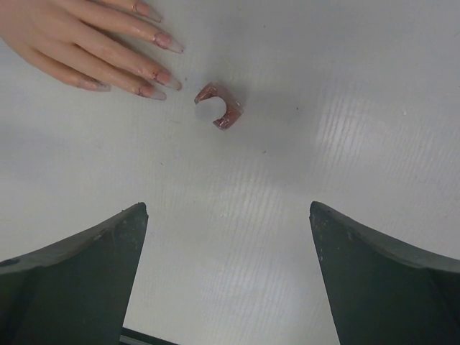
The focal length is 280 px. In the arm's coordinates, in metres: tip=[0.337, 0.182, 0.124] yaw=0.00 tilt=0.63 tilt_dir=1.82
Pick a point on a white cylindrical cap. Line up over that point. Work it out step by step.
White cylindrical cap: at (210, 109)
Where the gripper would land: (251, 162)
Error right in the image ≈ -0.027 m
Error up in the image ≈ 0.048 m
Image right, in the arm's axes = (cos(yaw), sin(yaw)) = (cos(0.00), sin(0.00)) = (1.000, 0.000)
Image up, in the arm's axes = (-sin(yaw), cos(yaw)) = (0.000, 1.000)
Move = error right × image right + error up × image up = -0.027 × (1.000, 0.000) + 0.048 × (0.000, 1.000) = (-0.027, 0.048) m
Target = tip + move = (0.337, 0.182) + (-0.027, 0.048) = (0.310, 0.230) m
Length of the move = √((-0.027)² + 0.048²) = 0.055 m
Already lined up (within 0.02 m)? 0.055 ≥ 0.02, so no
